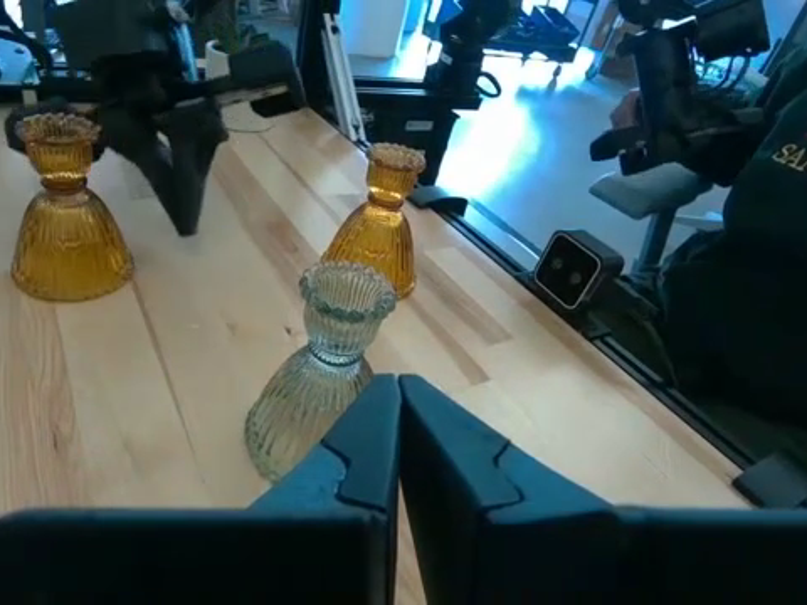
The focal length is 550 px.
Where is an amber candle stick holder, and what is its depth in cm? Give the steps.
Location: (71, 268)
Edges: (72, 115), (72, 299)
Size in pixels = 299 - 115 = 184 px
Real size ≈ 11.1 cm
Depth = focal length * real size / size in pixels = 550 * 11.1 / 184 = 33.2 cm
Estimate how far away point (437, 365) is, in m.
0.34
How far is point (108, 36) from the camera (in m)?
0.29
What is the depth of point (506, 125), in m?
3.76
